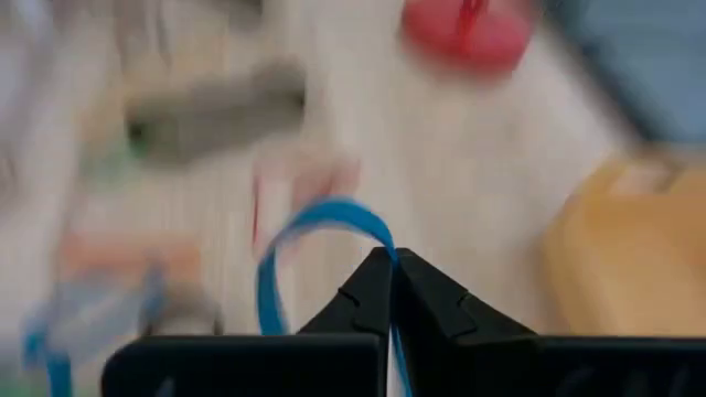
From this vantage point, how far off is pixel [122, 304]?
0.223 m.

From this vantage point, how far off is pixel [200, 216]?
0.265 m.

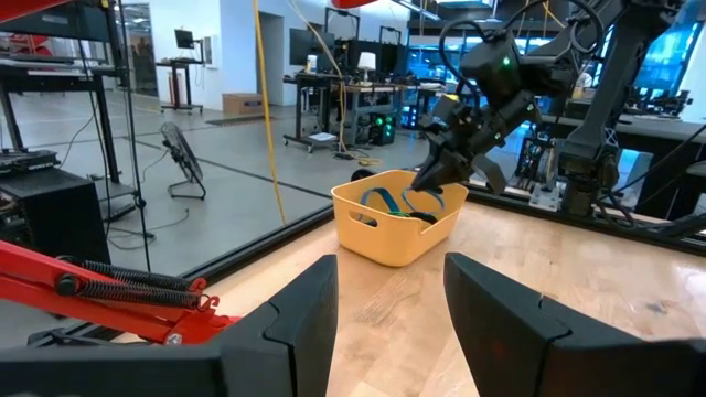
From this vantage point, how far off is pixel [293, 235]?
0.517 m.

From this vantage point, how far off is pixel [403, 277]?
0.446 m.

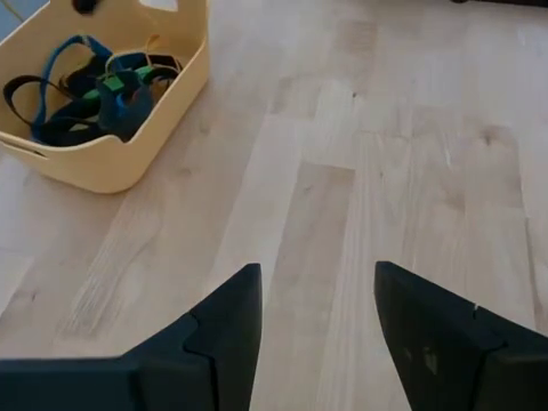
From this vantage point, how far off is pixel [104, 262]?
0.284 m.

From this vantage point, how far off is pixel [70, 177]?
0.296 m.

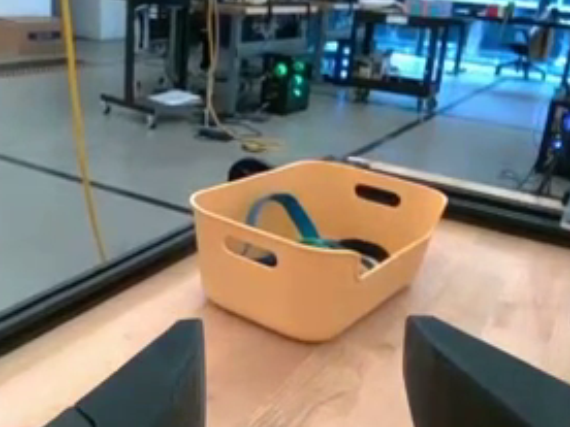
From this vantage point, how far off is pixel [224, 409]?
0.384 m.

From this vantage point, how far off is pixel [560, 11]?
4.561 m.

